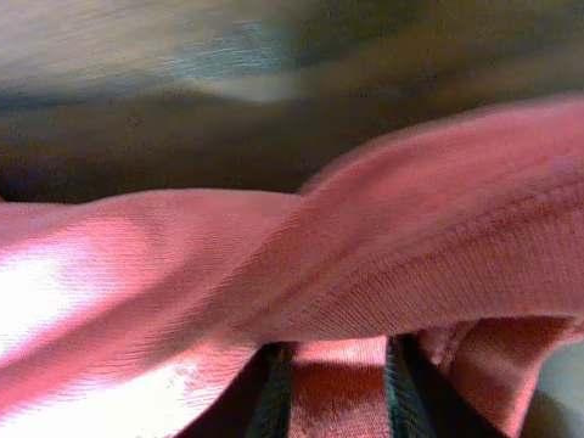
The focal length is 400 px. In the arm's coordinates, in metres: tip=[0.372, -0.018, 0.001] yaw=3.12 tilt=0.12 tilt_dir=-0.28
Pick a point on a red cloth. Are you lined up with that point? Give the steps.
Red cloth: pixel (503, 226)
Where the gripper would land: (336, 355)
Offset right in the image ≈ 0.031 m
Offset up in the image ≈ 0.039 m
Image right, in the arm's axes = (cos(yaw), sin(yaw)) = (cos(3.12), sin(3.12)) = (-1.000, 0.022)
Image up, in the arm's axes = (-sin(yaw), cos(yaw)) = (-0.022, -1.000)
Move = offset right × image right + offset up × image up = 0.031 × (-1.000, 0.022) + 0.039 × (-0.022, -1.000) = (-0.032, -0.038) m
Target = tip + move = (0.372, -0.018) + (-0.032, -0.038) = (0.340, -0.056) m
Length of the move = √((-0.032)² + (-0.038)²) = 0.050 m
Lined up (within 0.02 m)? 0.050 ≥ 0.02, so no
